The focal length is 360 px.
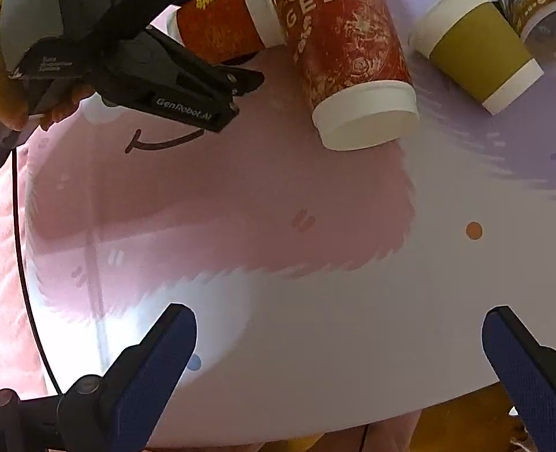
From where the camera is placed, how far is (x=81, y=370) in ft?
0.80

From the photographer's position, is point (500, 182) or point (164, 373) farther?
point (500, 182)

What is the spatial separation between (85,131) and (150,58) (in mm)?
171

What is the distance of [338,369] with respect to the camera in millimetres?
216

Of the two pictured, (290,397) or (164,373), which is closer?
(164,373)

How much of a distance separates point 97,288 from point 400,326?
0.22 m

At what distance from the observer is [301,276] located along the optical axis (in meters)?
0.23

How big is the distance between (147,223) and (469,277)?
231 mm

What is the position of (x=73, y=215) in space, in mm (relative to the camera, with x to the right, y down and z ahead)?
(-174, -7, 264)

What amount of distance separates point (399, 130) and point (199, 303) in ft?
0.57

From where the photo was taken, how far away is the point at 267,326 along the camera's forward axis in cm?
22.7

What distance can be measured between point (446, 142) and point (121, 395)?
24.3 centimetres

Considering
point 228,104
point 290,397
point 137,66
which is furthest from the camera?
point 290,397

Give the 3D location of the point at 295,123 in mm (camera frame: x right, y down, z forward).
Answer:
(11, -73, 247)

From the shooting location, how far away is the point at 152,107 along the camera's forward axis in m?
0.16

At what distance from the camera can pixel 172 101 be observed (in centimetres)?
16.4

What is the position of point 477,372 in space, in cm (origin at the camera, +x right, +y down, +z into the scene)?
(13.1, 10.3, 20.0)

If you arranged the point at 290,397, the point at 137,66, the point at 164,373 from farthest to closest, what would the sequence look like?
the point at 290,397 > the point at 137,66 > the point at 164,373

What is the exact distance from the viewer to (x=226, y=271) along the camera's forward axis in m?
0.24

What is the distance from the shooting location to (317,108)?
0.649 feet

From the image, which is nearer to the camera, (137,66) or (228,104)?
(137,66)

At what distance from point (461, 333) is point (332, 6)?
225mm

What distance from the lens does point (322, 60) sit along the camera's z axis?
187 millimetres
